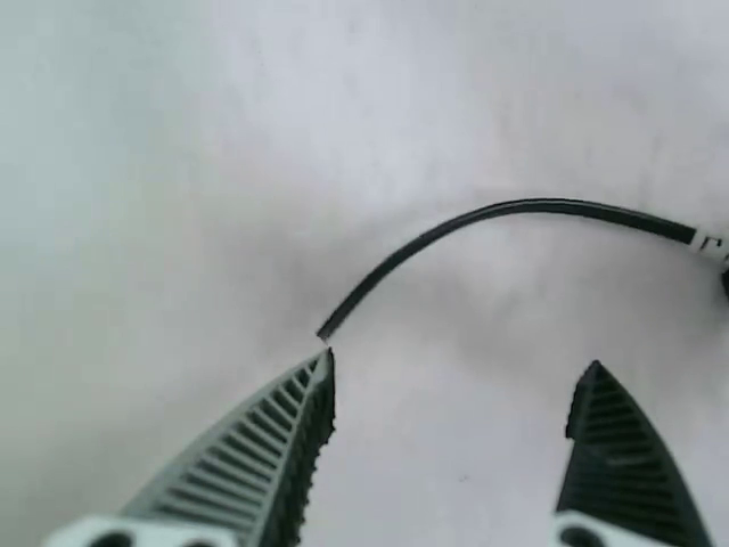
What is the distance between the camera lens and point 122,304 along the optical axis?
16.6cm

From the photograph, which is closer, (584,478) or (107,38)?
(584,478)

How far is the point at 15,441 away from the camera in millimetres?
166

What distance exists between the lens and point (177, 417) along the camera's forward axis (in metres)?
0.161

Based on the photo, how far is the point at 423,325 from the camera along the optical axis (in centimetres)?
15.7

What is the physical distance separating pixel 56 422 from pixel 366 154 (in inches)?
5.14

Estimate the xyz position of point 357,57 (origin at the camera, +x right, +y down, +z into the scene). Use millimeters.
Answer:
(-3, -70, 166)

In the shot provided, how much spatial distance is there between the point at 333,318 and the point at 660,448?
0.094 meters

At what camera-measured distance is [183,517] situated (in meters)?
0.080

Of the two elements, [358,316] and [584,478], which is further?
[358,316]

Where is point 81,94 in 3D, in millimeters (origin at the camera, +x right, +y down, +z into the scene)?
(-96, -61, 174)

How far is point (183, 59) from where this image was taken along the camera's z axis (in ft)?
0.562

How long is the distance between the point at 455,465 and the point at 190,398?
0.084 meters

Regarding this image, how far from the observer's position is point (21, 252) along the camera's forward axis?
171mm

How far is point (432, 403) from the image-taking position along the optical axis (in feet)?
0.509

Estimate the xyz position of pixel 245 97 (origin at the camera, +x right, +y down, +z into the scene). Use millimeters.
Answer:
(-40, -58, 168)

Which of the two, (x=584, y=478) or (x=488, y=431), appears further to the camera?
(x=488, y=431)

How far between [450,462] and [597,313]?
2.44 inches

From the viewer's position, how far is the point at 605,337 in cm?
15.3

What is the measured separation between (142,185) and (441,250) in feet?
0.326

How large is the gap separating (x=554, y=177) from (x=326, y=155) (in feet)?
0.234
